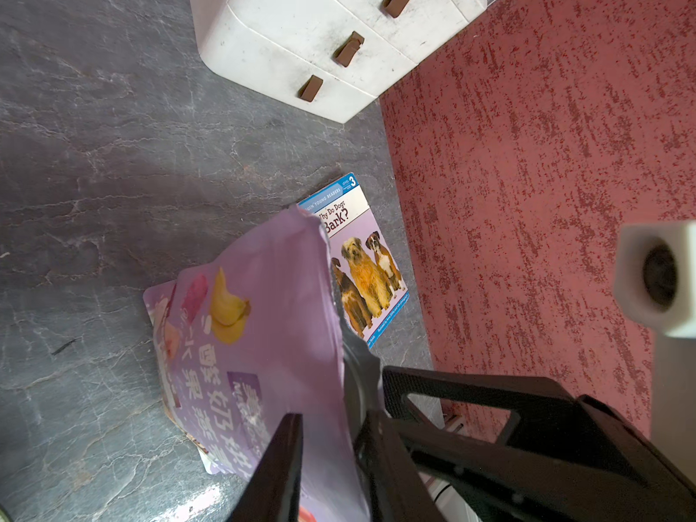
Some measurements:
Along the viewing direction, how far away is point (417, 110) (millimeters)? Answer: 668 millimeters, roughly.
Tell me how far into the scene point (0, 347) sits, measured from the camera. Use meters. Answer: I'd say 0.185 meters.
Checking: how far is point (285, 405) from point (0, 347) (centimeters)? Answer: Estimated: 22.4 centimeters.
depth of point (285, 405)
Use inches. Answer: Maybe 4.2 inches.
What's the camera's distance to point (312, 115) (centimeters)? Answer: That's 47.7 centimeters.
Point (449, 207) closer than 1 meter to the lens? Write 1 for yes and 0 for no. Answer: 1
